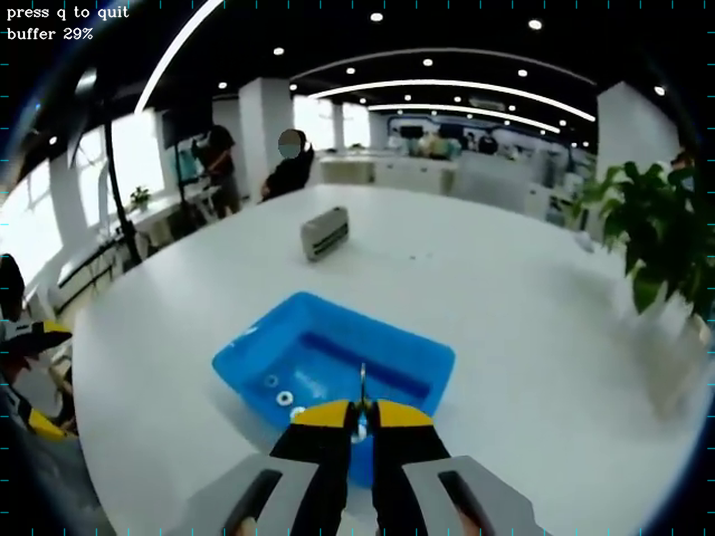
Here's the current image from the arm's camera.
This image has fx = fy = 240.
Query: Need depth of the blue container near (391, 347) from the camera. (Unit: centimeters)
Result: I'd estimate 20.3 centimeters.
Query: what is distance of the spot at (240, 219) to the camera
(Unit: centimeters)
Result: I'd estimate 67.2 centimeters.
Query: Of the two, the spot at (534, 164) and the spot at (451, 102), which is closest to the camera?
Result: The spot at (534, 164), it seems.
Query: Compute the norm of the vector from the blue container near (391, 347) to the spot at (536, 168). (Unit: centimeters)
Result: That's roughly 326.0 centimeters.
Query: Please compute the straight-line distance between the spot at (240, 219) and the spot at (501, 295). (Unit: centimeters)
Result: Just about 73.3 centimeters.
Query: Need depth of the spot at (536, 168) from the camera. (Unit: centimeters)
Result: Depth: 209.6 centimeters.
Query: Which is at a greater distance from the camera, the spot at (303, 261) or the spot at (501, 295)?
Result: The spot at (303, 261), by depth.
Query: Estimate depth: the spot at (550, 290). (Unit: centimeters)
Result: 31.8 centimeters, roughly.
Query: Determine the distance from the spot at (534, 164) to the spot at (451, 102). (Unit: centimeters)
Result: About 320.3 centimeters apart.
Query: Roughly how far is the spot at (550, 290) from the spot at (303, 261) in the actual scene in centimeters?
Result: About 44.7 centimeters apart.
